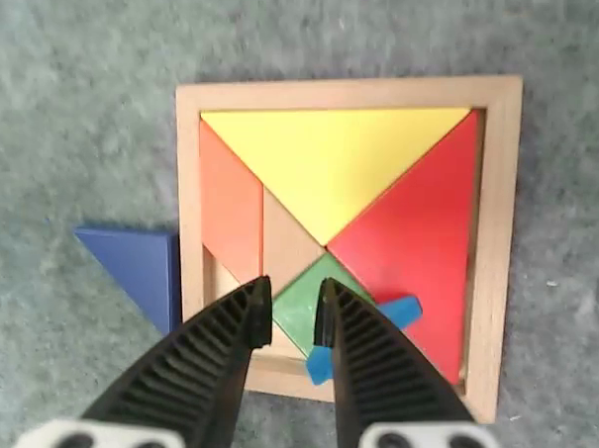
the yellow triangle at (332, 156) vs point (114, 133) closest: The yellow triangle at (332, 156)
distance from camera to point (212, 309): 11.2 cm
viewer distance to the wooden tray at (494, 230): 15.8 cm
